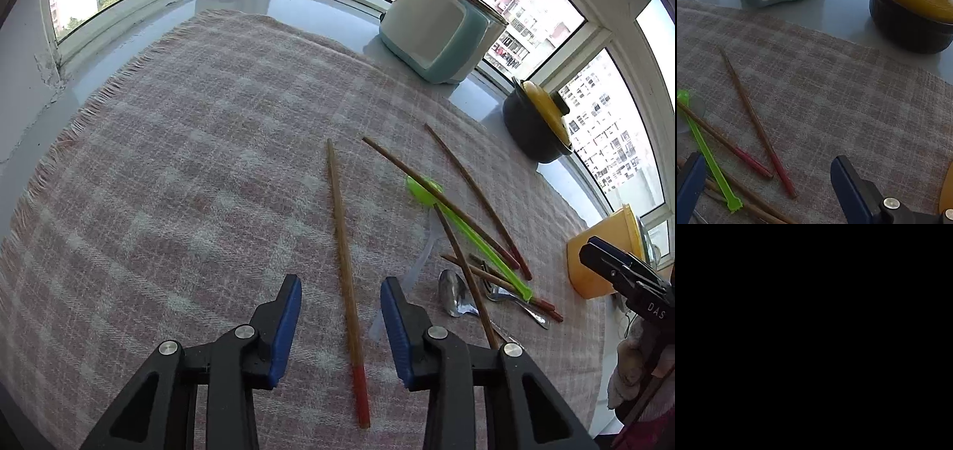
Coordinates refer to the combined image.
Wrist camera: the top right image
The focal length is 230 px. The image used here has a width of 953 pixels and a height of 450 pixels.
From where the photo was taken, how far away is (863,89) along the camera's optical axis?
27.2cm

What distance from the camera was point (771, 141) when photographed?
232mm

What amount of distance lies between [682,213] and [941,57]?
0.375 meters

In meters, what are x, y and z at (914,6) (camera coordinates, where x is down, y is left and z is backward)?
(-0.128, -0.133, -0.247)

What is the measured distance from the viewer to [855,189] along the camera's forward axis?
92 mm

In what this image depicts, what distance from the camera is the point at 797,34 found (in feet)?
1.023

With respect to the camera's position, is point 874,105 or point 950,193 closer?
point 950,193

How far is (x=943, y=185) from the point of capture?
21.6 cm

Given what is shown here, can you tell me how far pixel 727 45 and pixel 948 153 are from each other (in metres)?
0.324

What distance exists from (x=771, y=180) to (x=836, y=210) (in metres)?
0.070

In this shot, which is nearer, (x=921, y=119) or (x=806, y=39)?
(x=921, y=119)

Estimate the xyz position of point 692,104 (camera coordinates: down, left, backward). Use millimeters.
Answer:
(-8, 144, -242)

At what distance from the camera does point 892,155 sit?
23.4 centimetres

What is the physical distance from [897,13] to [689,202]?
29.3 cm

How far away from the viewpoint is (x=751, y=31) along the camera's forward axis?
1.019ft

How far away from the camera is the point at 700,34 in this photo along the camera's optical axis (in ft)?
0.998

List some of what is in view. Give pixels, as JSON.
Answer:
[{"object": "green plastic spoon", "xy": [705, 150]}]
